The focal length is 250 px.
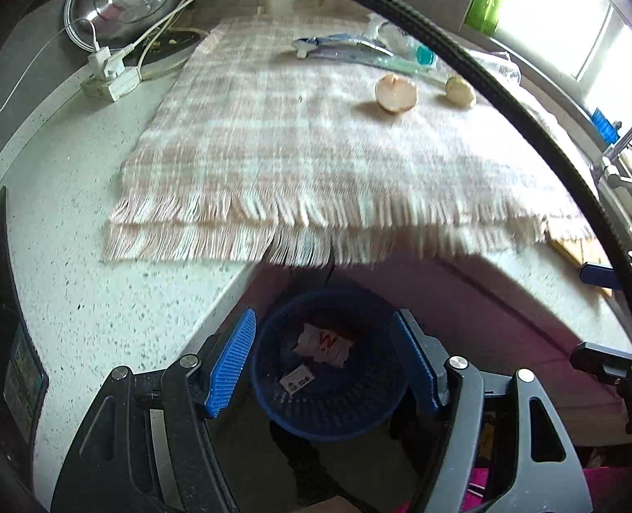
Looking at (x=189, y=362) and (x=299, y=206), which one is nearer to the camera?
(x=189, y=362)

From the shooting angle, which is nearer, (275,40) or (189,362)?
(189,362)

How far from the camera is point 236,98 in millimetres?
244

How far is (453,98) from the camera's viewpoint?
25.2 centimetres

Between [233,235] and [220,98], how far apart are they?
19.2 cm

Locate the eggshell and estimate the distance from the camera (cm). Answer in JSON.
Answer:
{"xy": [396, 93], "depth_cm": 20.8}

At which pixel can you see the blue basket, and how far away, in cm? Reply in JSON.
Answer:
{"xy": [328, 366], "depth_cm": 52.8}

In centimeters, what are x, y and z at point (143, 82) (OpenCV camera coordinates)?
(-30.7, -30.4, 28.7)

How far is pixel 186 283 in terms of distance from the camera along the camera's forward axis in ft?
0.549

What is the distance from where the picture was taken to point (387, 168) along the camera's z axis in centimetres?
21.0

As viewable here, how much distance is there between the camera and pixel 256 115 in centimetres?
23.1

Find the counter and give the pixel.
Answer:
(74,283)

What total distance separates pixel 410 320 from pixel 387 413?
35.6cm

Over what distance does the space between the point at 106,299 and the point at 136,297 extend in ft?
0.120

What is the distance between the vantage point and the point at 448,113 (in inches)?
9.91

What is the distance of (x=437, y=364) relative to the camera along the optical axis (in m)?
0.072

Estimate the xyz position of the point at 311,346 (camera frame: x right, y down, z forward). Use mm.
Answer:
(-11, 199, 539)

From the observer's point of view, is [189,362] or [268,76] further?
[268,76]

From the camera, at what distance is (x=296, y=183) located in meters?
0.202

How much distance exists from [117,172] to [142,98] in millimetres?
175
